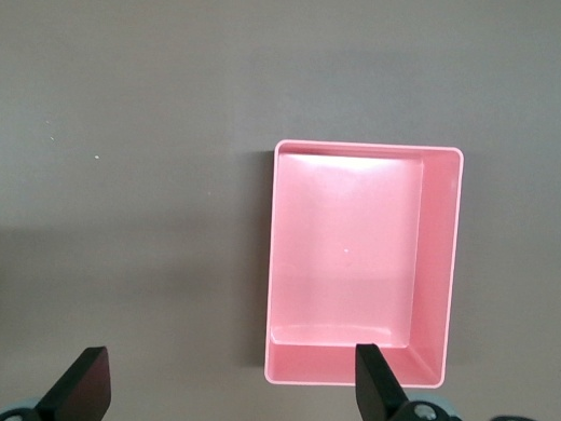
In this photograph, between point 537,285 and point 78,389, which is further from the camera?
point 537,285

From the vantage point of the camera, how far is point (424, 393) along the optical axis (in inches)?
26.78

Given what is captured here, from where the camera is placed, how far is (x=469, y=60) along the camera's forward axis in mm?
620

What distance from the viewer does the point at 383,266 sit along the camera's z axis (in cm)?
65.0

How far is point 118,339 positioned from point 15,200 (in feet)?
0.86

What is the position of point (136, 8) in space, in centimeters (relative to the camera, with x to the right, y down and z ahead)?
(-20.8, -29.2, 58.2)

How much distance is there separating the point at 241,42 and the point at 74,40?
0.24m

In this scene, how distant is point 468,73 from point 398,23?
128 mm

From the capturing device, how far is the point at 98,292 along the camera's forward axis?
0.63 meters

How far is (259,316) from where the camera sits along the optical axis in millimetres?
648

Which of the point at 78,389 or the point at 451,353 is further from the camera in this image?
the point at 451,353

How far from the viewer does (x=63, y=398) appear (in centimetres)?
11.4

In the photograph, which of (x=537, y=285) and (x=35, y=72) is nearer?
(x=35, y=72)

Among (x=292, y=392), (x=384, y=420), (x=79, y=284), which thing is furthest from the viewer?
(x=292, y=392)

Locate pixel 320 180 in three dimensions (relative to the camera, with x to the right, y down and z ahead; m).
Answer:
(0.060, -0.045, 0.628)

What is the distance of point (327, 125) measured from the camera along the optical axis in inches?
24.37

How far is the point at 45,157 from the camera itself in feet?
1.97

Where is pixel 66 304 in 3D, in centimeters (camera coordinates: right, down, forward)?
(-33.0, 14.5, 62.8)

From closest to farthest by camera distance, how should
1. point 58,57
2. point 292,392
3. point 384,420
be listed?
point 384,420 → point 58,57 → point 292,392

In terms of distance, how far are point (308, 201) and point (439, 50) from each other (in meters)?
0.29

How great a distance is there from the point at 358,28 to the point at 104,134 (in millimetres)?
404

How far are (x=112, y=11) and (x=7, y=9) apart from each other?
0.15 m

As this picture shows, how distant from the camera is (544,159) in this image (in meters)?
0.65
